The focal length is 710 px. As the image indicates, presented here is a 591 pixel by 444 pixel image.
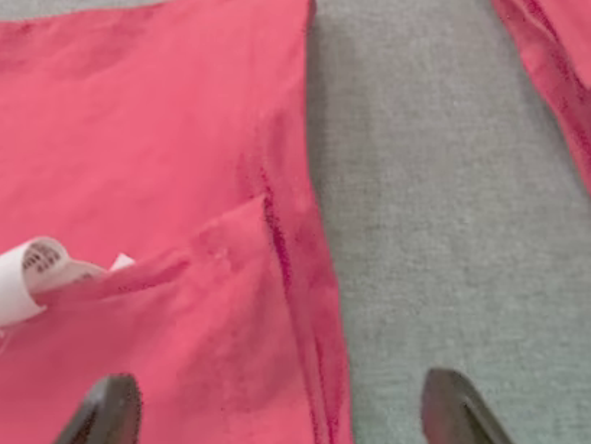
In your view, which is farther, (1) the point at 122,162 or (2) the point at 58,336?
(1) the point at 122,162

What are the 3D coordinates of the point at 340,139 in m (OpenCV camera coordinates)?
(0.012, -0.022, 0.200)

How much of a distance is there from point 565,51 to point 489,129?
0.03m

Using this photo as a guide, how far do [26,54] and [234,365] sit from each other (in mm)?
154

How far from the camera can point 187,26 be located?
23.4cm

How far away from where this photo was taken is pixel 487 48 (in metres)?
0.22

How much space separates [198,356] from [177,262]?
0.073 feet

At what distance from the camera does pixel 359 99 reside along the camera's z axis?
0.21 meters

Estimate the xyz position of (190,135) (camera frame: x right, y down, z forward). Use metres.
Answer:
(-0.028, -0.023, 0.195)

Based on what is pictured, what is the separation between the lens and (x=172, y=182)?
0.616 ft

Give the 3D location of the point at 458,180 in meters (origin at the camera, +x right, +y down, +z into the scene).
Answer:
(0.041, -0.010, 0.184)

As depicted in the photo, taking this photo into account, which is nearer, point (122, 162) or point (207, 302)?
point (207, 302)

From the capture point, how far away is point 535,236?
16.9 cm

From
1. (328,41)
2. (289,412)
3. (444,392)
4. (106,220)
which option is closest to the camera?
(444,392)

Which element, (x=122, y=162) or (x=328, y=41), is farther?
(x=328, y=41)

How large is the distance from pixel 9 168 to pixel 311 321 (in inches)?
4.34

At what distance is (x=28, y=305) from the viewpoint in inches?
5.59

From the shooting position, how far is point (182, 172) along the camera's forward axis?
0.614 feet

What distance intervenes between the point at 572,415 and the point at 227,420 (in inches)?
2.70

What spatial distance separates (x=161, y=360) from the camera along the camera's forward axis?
0.477 feet

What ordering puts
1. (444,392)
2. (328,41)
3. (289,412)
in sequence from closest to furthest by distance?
(444,392)
(289,412)
(328,41)

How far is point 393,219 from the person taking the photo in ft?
0.58

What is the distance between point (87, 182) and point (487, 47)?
0.400 feet
